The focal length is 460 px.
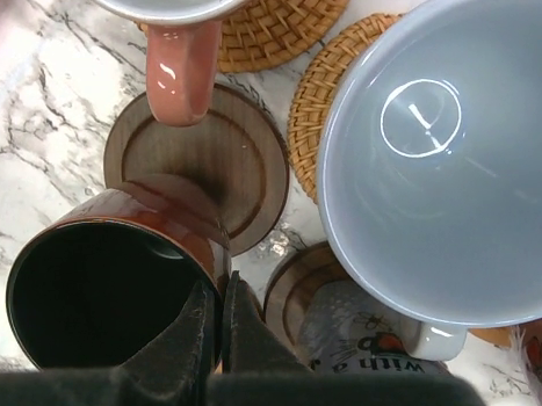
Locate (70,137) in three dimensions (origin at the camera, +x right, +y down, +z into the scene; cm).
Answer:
(-9.9, -3.2, 21.9)

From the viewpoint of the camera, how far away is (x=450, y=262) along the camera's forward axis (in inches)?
5.46

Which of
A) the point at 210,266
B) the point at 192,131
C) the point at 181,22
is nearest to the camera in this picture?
the point at 181,22

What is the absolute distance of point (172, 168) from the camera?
8.49 inches

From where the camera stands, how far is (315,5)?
189 millimetres

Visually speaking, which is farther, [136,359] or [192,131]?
[192,131]

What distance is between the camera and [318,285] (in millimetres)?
234

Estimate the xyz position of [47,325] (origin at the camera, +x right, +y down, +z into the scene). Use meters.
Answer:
(-0.074, 0.040, 0.143)

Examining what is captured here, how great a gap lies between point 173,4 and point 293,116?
0.099 meters

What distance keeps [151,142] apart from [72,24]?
2.43 inches

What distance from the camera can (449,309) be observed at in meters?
0.125

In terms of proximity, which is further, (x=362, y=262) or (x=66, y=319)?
(x=66, y=319)

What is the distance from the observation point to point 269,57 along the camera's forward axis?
7.74 inches

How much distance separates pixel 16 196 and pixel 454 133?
8.34 inches

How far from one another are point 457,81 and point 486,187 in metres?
0.040

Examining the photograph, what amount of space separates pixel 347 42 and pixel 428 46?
8.8 cm

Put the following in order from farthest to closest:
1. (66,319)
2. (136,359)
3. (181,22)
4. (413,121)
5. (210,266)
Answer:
(413,121) > (66,319) > (210,266) > (181,22) > (136,359)

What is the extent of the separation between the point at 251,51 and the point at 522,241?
0.416 ft

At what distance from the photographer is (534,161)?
0.481 ft

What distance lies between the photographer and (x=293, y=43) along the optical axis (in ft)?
0.641

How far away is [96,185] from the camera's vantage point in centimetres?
22.7

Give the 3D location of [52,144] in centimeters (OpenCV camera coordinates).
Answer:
(-10.8, -2.9, 22.1)

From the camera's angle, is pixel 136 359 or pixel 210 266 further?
pixel 210 266
